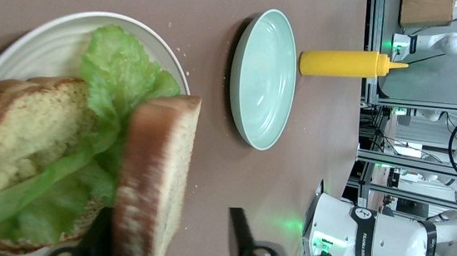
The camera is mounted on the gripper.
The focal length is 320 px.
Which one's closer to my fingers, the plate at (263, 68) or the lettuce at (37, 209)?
the lettuce
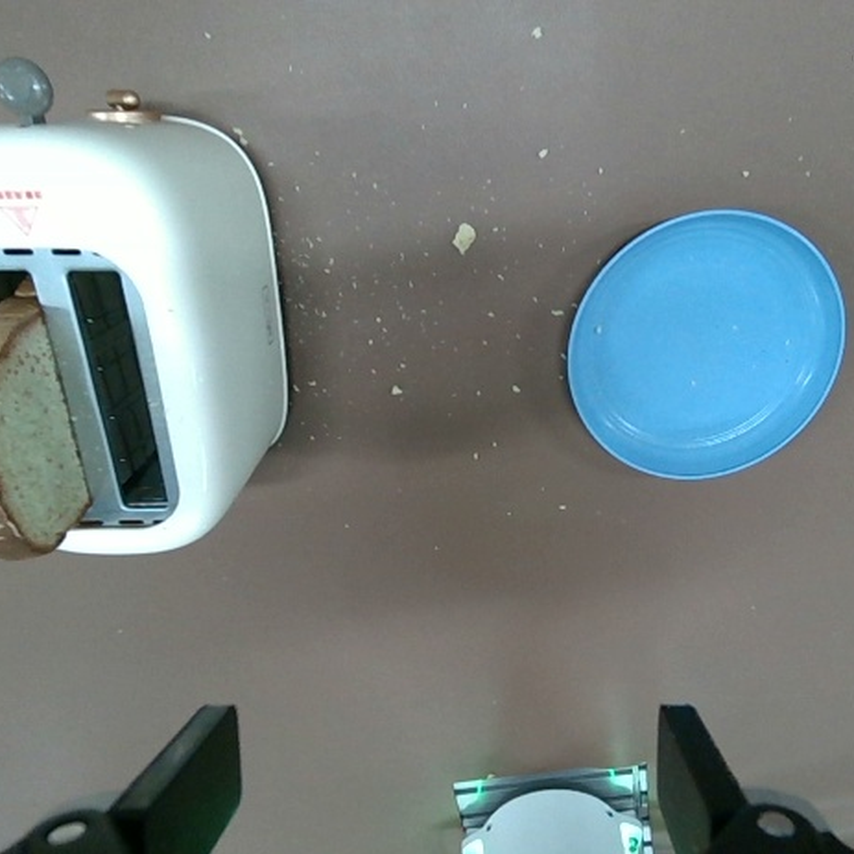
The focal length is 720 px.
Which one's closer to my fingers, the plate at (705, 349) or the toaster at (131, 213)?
the toaster
